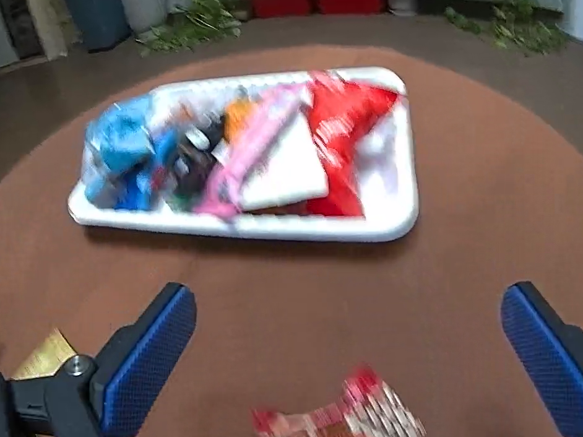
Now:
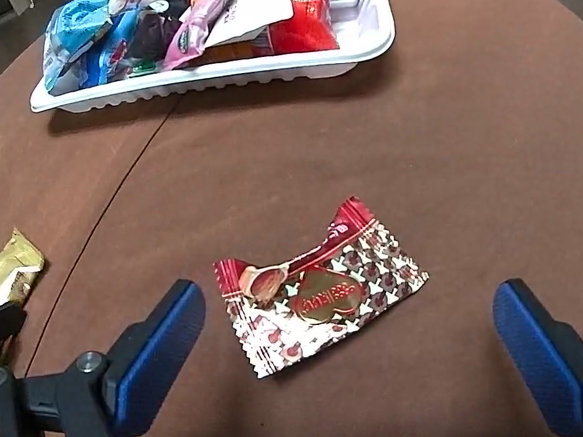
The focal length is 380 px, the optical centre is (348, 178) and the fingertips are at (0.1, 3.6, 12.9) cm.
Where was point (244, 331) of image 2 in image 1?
out of view
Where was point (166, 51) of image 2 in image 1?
[203, 191]
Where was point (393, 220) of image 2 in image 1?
[401, 384]
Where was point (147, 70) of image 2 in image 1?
[185, 207]
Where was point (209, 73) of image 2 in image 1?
[244, 226]
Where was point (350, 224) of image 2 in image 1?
[363, 386]
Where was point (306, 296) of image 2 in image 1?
out of view
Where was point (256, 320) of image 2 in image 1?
out of view
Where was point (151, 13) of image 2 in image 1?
[190, 144]
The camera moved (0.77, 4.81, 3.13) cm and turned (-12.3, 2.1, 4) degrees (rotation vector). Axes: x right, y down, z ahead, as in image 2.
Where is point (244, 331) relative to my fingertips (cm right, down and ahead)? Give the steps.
Match in image 1: out of view, so can't triangulate
Depth by eye ~ 13.0 cm
Right of the camera ~ -3.9 cm
Down from the camera ~ 5.7 cm
Offset = (right, down, depth) - fingertips = (-3.9, 5.7, 13.0) - (0.1, 3.6, 12.9) = (-4.0, 2.1, 0.1) cm
Is that point where the fingertips would close? no
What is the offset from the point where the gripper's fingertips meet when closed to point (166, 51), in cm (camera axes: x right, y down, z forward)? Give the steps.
Match in image 1: (203, 191)
Lens distortion: too large to triangulate
Depth by eye ~ 23.4 cm
Right of the camera ~ -12.8 cm
Down from the camera ~ -8.9 cm
Offset = (right, down, depth) - fingertips = (-12.8, -8.9, 23.4) - (0.1, 3.6, 12.9) = (-12.9, -12.5, 10.5) cm
Is that point where the fingertips would close? no
